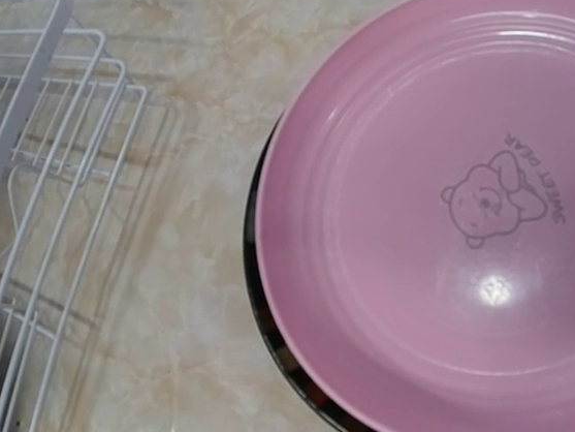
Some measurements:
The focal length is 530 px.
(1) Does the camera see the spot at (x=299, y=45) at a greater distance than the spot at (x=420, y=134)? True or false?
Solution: true
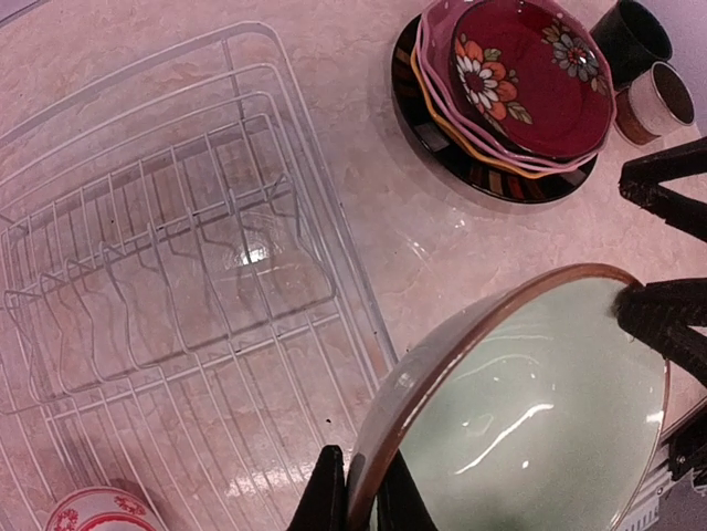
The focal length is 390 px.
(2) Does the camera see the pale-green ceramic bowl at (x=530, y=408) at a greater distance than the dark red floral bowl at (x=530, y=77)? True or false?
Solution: false
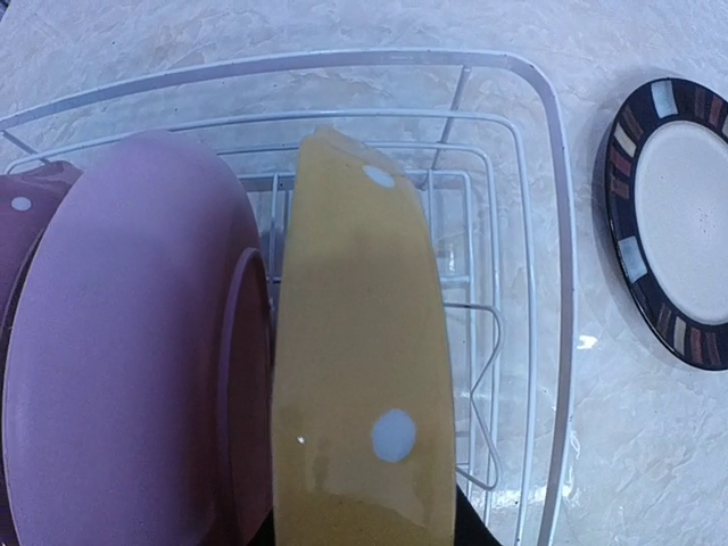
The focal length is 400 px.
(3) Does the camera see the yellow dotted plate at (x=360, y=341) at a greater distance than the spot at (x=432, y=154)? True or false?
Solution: false
